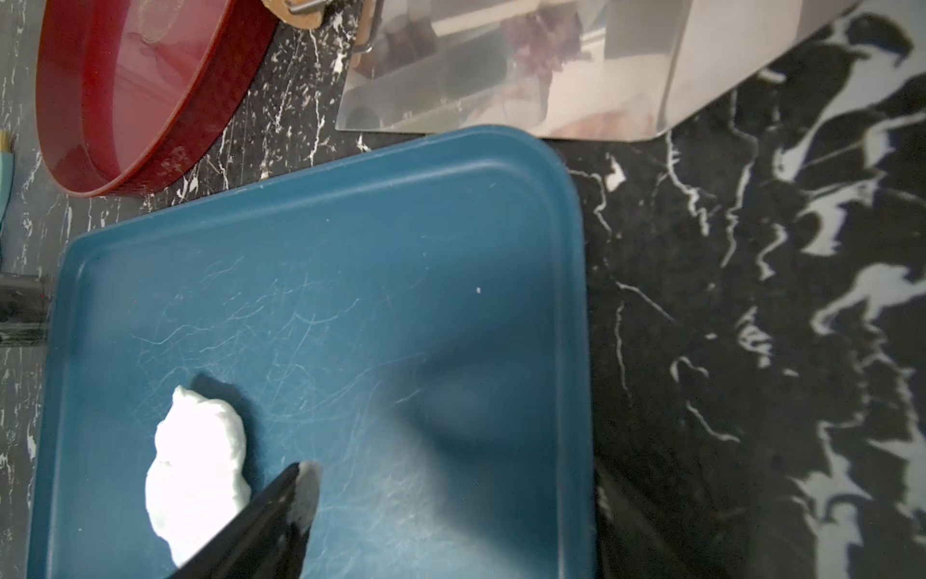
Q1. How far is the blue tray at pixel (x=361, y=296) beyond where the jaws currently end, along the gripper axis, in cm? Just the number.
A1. 6

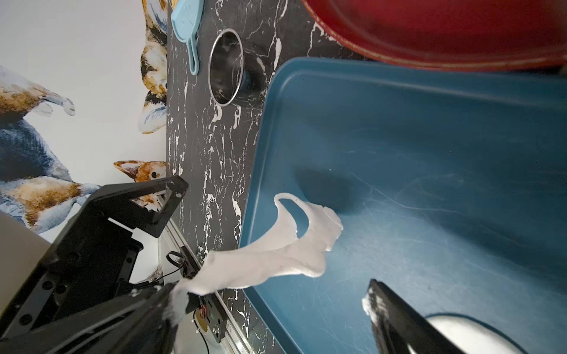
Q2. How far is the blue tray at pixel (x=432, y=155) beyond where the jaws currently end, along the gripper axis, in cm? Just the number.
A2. 5

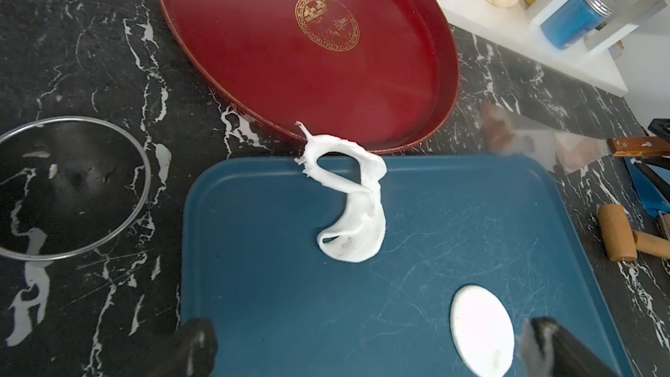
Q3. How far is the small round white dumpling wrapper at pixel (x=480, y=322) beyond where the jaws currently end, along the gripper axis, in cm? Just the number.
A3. 12

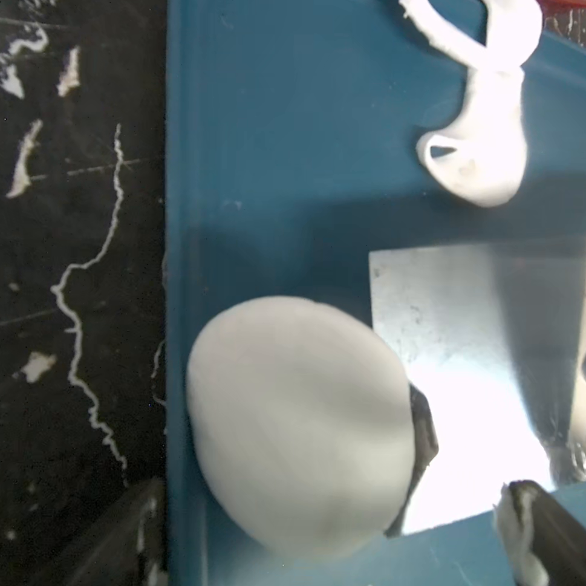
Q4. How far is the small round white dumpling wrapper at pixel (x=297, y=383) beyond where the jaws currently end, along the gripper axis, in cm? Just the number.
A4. 1

